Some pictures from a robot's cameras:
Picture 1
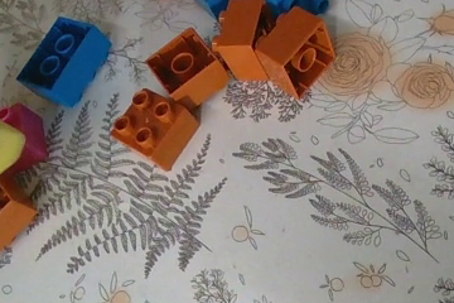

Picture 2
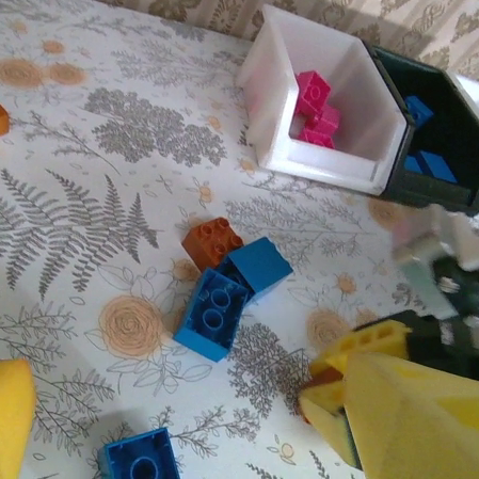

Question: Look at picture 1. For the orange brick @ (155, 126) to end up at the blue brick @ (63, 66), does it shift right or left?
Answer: Left.

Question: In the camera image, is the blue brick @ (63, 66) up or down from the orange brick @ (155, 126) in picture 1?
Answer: Up.

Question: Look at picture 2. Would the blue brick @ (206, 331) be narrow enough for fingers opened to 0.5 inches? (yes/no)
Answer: No.

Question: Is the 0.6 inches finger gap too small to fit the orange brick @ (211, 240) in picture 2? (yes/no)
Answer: Yes.

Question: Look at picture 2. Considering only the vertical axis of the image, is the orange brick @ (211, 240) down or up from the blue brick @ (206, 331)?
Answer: Up.

